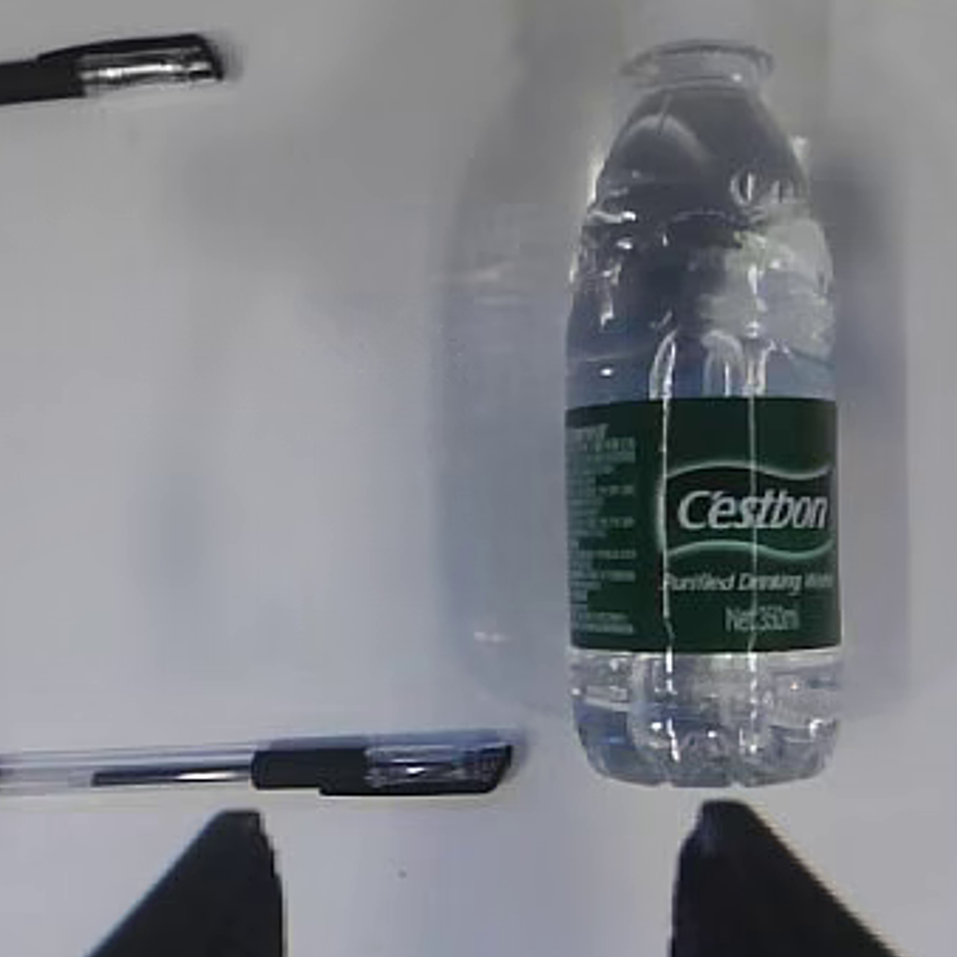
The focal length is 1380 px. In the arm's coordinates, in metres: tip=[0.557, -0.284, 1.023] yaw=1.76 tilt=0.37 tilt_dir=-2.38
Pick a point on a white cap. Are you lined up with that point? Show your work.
White cap: at (690, 4)
Going straight down, the gripper lands at: (621, 581)
Offset right in the picture ≈ 0.011 m
Offset up in the picture ≈ 0.122 m
Picture right, in the arm's axes = (cos(yaw), sin(yaw)) = (cos(1.76), sin(1.76)) = (-0.188, 0.982)
Picture up, in the arm's axes = (-sin(yaw), cos(yaw)) = (-0.982, -0.188)
Move = offset right * picture right + offset up * picture up = 0.011 * (-0.188, 0.982) + 0.122 * (-0.982, -0.188) = (-0.122, -0.012) m
New position = tip + move = (0.557, -0.284) + (-0.122, -0.012) = (0.435, -0.296) m
Length of the move = sqrt((-0.122)^2 + (-0.012)^2) = 0.123 m
Lined up (within 0.02 m)? 0.123 >= 0.02, so no
